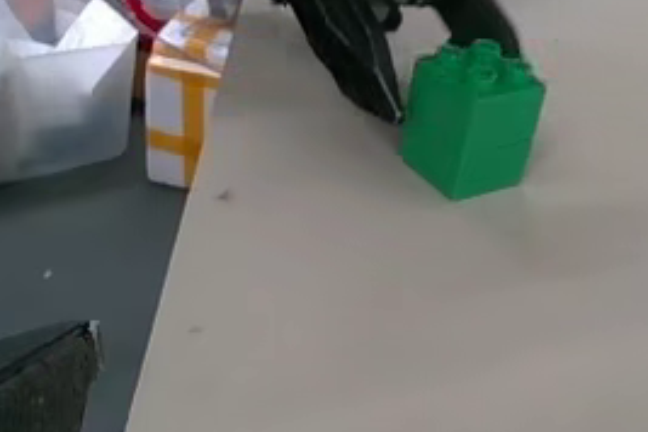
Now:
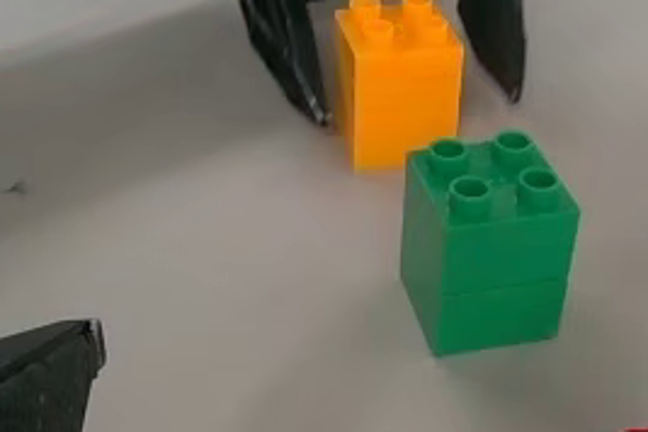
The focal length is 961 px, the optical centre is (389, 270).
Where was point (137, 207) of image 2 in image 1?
[327, 244]
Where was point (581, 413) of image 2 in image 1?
out of view
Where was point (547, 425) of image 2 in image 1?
out of view
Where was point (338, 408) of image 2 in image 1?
out of view
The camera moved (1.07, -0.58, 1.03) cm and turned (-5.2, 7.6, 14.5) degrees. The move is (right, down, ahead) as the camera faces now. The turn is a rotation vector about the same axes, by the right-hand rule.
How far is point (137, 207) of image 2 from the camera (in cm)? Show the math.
Match in image 1: (327, 244)
Lens distortion: small
Corrected for the turn = (327, 244) rotated by (5.2, -7.6, -14.5) degrees = (182, 189)
Parallax in x = 182 - 137 = 45 px
Pixels from centre = 182 - 389 = -207 px
Depth = (focal length * move right - pixels from centre * move ahead) / parallax = (961 * 1.07 - (-207) * 1.03) / 45 = (1028.27 - (-213.21)) / 45 = 1241.48 / 45 = 27.6 cm
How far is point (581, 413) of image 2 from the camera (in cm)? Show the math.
Match in image 1: out of view, so can't triangulate
Depth ≈ 21.7 cm
